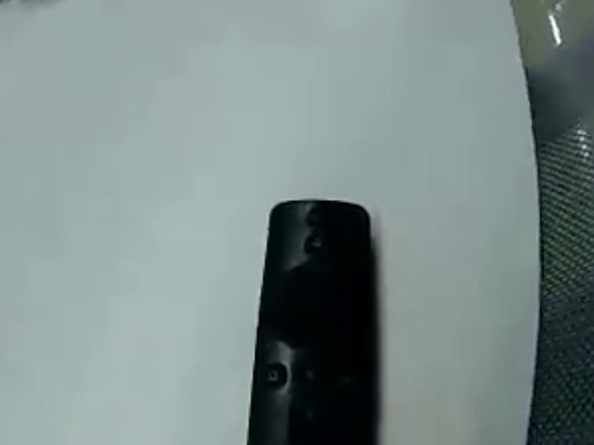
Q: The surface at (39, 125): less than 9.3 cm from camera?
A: nope
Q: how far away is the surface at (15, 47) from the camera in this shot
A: 30.7 cm
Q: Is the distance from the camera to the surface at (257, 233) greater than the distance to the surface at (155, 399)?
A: yep
